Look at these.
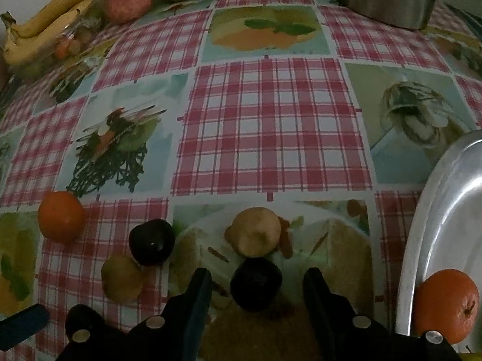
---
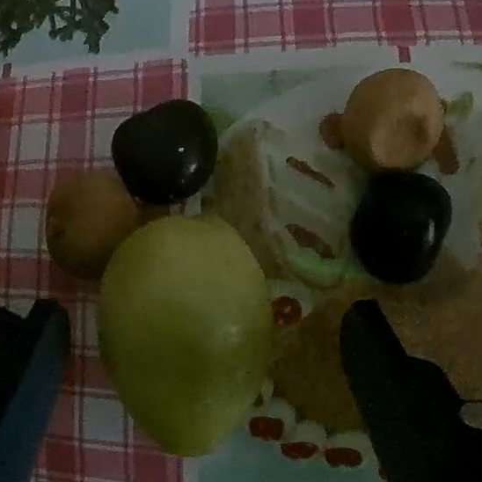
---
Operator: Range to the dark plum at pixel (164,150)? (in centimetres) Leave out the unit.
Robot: 13.2
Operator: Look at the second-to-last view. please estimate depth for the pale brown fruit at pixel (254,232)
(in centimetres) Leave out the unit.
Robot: 11.9
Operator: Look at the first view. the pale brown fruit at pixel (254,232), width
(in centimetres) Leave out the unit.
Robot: 2.5
